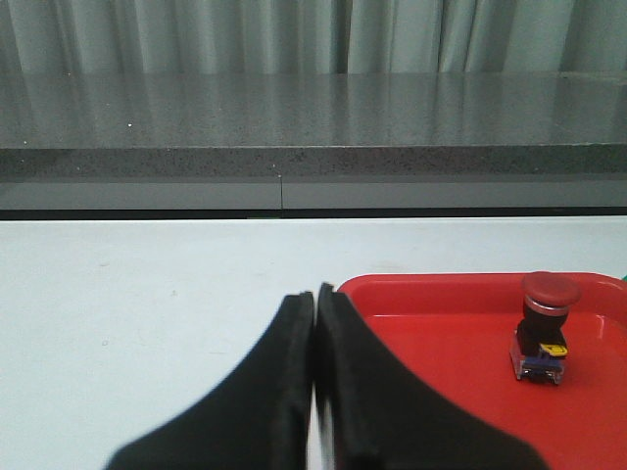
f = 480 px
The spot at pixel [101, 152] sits 59.9 cm from the camera.
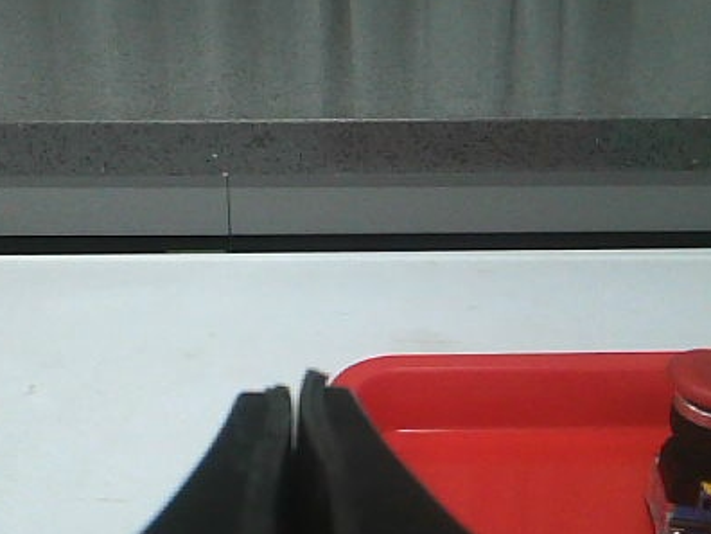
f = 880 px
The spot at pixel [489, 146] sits 60.2 cm from the camera.
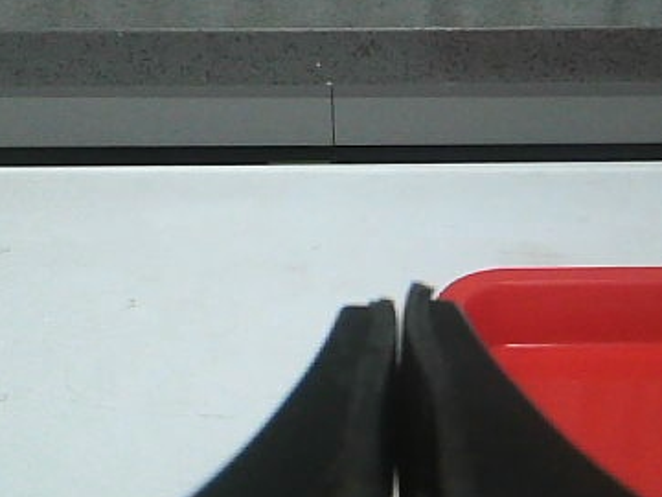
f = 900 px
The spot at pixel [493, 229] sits 54.3 cm from the camera.
